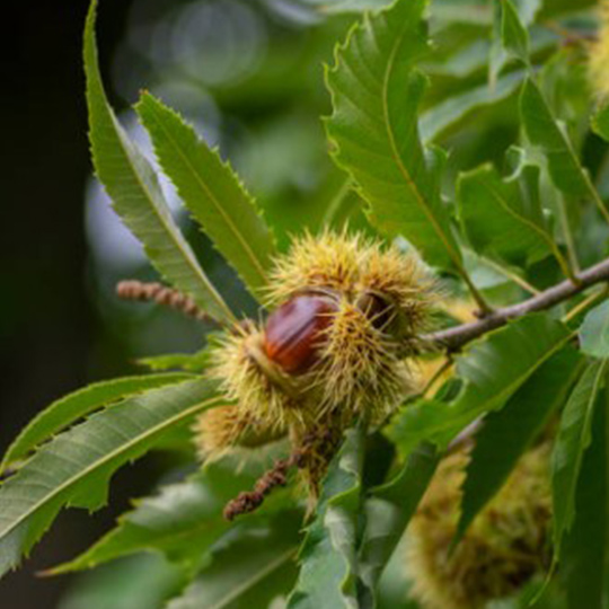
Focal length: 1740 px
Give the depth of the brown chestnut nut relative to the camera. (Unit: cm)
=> approx. 50.4 centimeters
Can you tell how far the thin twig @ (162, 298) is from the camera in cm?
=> approx. 56.6 centimeters
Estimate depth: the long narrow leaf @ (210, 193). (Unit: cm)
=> approx. 53.6 centimeters
